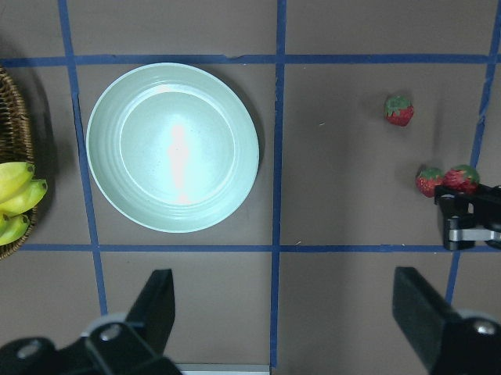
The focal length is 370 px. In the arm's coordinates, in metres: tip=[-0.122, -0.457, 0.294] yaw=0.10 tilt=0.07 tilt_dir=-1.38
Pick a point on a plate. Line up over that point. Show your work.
Plate: at (173, 148)
Spot straight below the gripper: (269, 151)
Gap right in the image: about -0.115 m
Gap up in the image: about 0.007 m
Image right, in the arm's axes = (cos(yaw), sin(yaw)) = (cos(0.10), sin(0.10)) = (0.995, 0.100)
Image up, in the arm's axes = (-sin(yaw), cos(yaw)) = (-0.100, 0.995)
Move = gap right * image right + gap up * image up = -0.115 * (0.995, 0.100) + 0.007 * (-0.100, 0.995) = (-0.115, -0.005) m
New position = tip + move = (-0.122, -0.457) + (-0.115, -0.005) = (-0.237, -0.462) m
Distance to move = sqrt((-0.115)^2 + (-0.005)^2) = 0.115 m
Lined up to begin with (within 0.02 m)? 0.115 >= 0.02, so no
